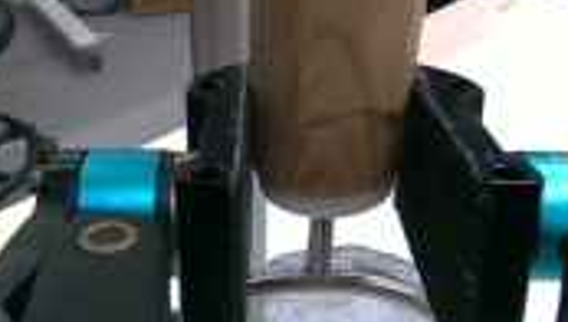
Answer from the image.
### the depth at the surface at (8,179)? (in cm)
139.7 centimeters

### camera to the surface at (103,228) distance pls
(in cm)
7.1 centimeters

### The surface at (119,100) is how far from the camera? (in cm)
172.7 centimeters

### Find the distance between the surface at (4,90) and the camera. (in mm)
1742 millimeters

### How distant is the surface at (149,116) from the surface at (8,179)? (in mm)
391 millimeters

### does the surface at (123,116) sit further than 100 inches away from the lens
no

